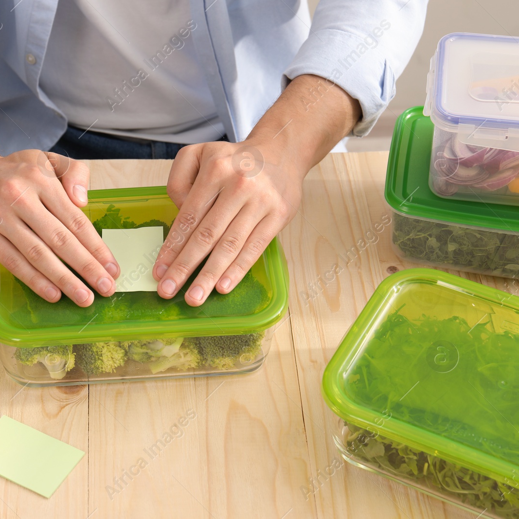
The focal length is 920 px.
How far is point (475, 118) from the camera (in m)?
0.660
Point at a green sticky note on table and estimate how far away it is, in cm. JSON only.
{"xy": [25, 456], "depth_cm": 64.7}
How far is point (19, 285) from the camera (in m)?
0.684
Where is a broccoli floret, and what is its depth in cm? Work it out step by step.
Pixel: (228, 349)
Opposite edges: (200, 353), (260, 344)
Size in pixels = sqrt((260 - 200)**2 + (353 - 344)**2) = 61 px
Real size ~ 4.5 cm
Depth = focal length * real size / size in pixels = 920 * 4.5 / 61 = 67.9 cm
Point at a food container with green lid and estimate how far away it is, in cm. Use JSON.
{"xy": [132, 315], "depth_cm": 65.5}
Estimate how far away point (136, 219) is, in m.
0.724
